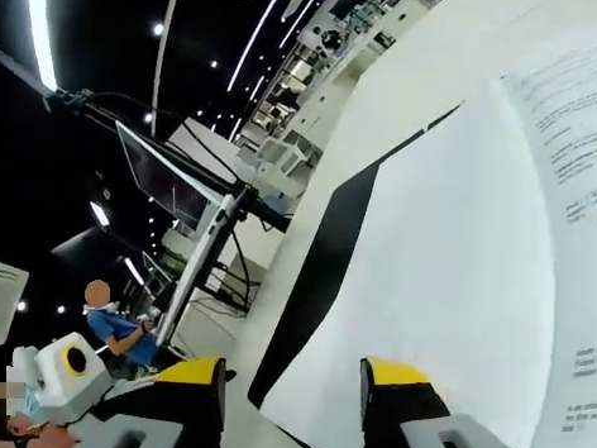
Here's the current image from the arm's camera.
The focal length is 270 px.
What's the camera depth reading for the spot at (368, 80)? 0.74 m
What's the camera depth reading for the spot at (302, 66)? 4.75 m
What's the camera depth reading for the spot at (338, 117)? 2.43 m
What's the camera depth reading for the spot at (469, 258)? 0.13 m
What's the camera depth reading for the spot at (239, 80)? 4.87 m
What's the camera depth reading for the spot at (177, 136)? 4.25 m
distance camera the spot at (449, 75) 0.27 m
distance the spot at (239, 80) and the spot at (469, 258) 5.76 m
